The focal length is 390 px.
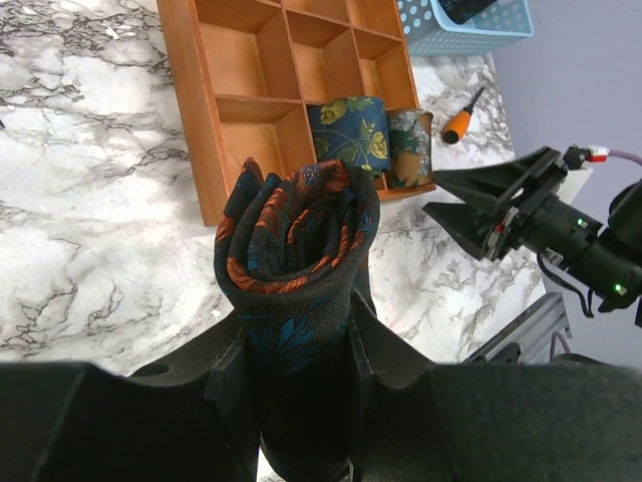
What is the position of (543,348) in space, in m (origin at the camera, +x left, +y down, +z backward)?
(-0.381, 0.179, -0.678)

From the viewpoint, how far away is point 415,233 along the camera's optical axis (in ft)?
1.61

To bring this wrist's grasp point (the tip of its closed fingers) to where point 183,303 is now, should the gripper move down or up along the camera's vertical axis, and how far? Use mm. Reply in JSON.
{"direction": "down", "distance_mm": 25}

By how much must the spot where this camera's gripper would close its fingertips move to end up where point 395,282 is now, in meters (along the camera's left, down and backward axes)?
(-0.089, 0.024, -0.307)

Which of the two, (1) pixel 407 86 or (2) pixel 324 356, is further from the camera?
(1) pixel 407 86

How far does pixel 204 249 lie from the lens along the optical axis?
31.2 cm

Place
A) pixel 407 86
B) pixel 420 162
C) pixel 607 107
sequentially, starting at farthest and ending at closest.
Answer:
pixel 607 107
pixel 407 86
pixel 420 162

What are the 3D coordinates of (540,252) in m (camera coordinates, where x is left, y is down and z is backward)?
(-0.213, 0.007, -0.386)

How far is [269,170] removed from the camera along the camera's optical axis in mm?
357

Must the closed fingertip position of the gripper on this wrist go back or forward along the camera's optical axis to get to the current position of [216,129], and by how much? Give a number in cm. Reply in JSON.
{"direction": "forward", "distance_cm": 13.1}

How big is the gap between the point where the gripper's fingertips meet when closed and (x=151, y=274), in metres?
0.18

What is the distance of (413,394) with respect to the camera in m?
0.04

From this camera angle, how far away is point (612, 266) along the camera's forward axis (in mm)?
346

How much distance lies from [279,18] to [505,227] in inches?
11.04

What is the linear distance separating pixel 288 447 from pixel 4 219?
232 mm

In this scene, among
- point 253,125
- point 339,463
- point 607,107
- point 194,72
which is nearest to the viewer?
point 339,463

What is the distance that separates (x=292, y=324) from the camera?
0.295 feet

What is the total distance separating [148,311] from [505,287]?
1.769 ft

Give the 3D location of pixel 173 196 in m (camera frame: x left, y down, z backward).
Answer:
(0.116, -0.038, -0.301)

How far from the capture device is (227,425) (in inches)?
2.99

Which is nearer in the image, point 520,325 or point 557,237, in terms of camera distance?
point 557,237

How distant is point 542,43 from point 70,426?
819 mm

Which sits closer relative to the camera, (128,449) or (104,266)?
(128,449)

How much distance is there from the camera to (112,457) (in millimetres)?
42

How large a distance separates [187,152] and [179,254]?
83 millimetres

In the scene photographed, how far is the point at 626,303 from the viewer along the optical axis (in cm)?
35.1

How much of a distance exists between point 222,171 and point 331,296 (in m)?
0.21
